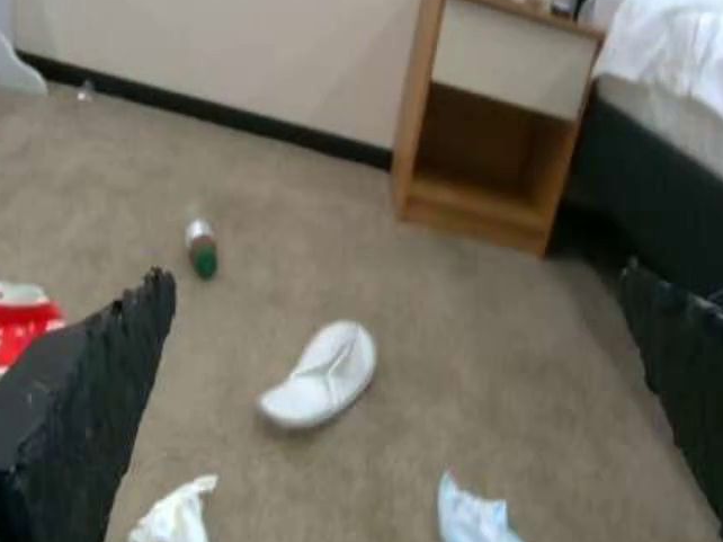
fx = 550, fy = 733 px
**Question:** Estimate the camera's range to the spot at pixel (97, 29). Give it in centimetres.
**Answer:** 155.1

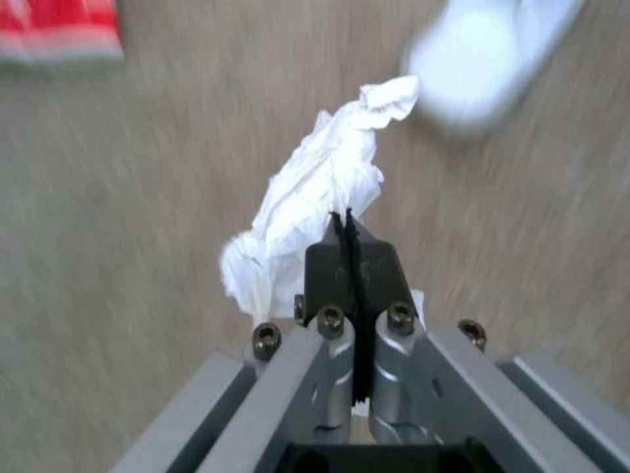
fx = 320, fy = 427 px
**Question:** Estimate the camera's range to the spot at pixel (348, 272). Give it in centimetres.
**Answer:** 11.2

